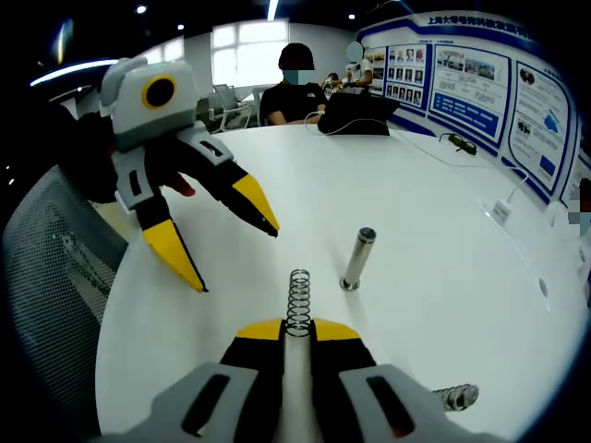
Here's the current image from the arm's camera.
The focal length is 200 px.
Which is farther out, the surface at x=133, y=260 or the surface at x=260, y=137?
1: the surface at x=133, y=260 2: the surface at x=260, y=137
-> 2
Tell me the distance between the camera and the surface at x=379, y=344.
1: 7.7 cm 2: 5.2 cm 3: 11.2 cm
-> 3
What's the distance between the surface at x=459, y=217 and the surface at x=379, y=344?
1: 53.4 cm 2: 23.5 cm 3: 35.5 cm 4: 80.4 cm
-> 2
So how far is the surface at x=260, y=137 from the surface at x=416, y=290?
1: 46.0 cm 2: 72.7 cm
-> 1
